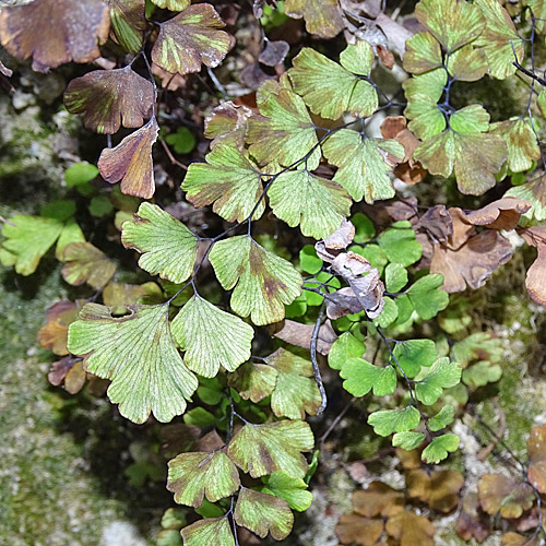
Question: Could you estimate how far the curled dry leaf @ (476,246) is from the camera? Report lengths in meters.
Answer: 0.164 meters

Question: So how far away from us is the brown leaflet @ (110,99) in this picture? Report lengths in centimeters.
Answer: 14.6 centimeters

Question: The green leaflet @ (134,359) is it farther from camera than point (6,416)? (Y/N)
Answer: N

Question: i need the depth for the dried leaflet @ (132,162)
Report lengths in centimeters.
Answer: 14.5 centimeters

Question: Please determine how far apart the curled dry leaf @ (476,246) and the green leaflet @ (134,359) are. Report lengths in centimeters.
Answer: 6.9 centimeters

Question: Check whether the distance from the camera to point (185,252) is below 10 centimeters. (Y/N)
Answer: N

